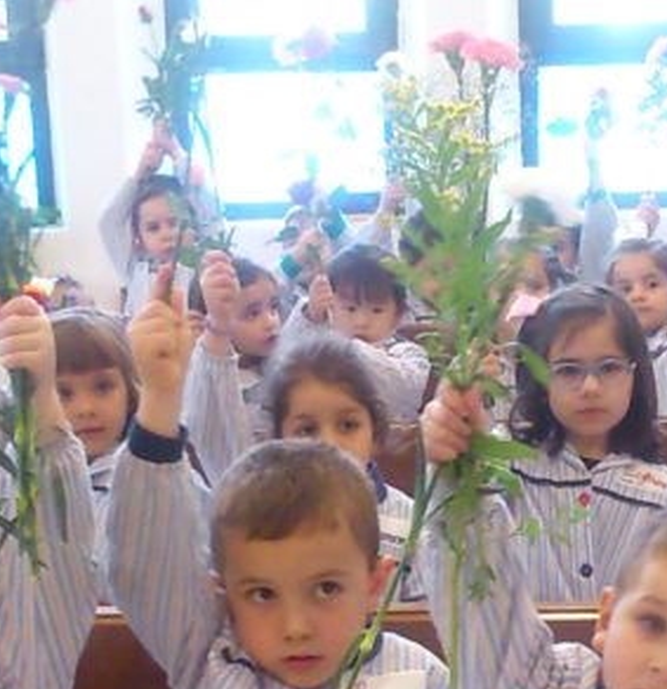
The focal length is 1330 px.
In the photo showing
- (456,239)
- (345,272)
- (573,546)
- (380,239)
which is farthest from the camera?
(380,239)

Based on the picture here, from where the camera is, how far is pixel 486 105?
114 inches

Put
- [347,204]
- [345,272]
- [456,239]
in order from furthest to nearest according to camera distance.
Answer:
1. [347,204]
2. [345,272]
3. [456,239]

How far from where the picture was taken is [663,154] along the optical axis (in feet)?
22.3

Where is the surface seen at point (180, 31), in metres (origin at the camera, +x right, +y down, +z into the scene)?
(-0.24, -0.48, 2.15)

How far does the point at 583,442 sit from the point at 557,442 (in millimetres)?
60

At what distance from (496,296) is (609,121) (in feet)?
9.00

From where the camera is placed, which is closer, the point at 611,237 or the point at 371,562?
the point at 371,562

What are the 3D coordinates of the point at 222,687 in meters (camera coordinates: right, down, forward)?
(-0.15, 0.48, 1.82)

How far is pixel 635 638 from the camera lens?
65.0 inches

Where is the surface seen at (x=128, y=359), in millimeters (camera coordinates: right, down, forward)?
(-467, 38, 3081)

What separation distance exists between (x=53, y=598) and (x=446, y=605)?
0.55 m

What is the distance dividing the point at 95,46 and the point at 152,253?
2115mm

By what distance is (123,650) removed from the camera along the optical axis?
2.13 metres

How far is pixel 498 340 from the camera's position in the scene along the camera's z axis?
1.69 metres

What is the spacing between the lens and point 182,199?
269 centimetres

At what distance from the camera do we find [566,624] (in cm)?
209

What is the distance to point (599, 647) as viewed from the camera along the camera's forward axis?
175cm

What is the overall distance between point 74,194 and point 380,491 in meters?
4.63

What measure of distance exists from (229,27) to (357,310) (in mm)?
3561

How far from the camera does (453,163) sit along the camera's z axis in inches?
60.0

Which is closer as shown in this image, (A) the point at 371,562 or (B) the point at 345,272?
(A) the point at 371,562

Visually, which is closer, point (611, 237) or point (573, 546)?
point (573, 546)
